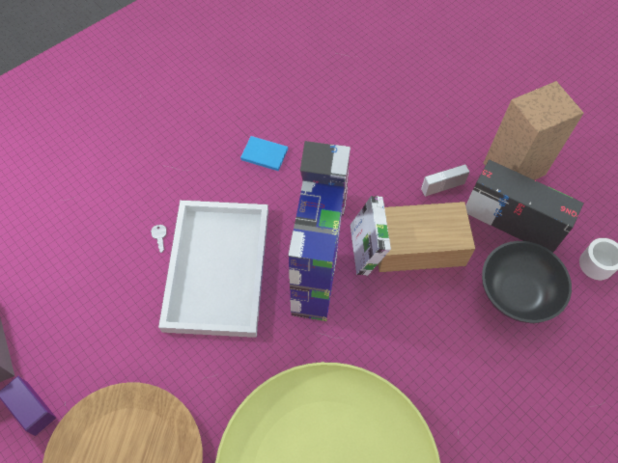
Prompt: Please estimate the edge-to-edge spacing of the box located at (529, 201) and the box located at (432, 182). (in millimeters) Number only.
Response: 16

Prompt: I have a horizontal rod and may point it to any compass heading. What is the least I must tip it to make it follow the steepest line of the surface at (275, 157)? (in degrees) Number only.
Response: 1

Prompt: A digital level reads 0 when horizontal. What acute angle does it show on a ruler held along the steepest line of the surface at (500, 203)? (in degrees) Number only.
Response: 90

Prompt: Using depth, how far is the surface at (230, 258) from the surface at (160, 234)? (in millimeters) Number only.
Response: 94

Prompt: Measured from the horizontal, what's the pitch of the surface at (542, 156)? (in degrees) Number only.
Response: 90

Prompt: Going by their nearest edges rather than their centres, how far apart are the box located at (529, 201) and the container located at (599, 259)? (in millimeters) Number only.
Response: 32

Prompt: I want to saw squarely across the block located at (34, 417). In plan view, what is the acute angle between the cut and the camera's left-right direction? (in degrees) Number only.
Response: 46

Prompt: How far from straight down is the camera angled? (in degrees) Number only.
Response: 28

